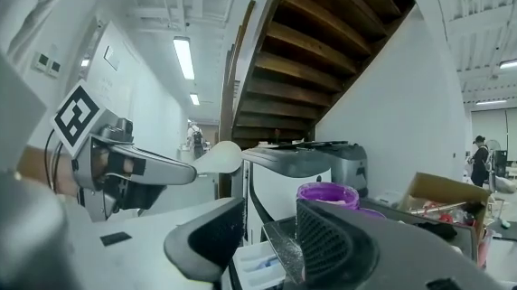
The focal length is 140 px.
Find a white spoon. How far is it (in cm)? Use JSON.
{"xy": [217, 157], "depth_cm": 19.0}
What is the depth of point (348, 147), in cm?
115.2
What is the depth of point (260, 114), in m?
1.79
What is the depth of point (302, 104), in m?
1.80
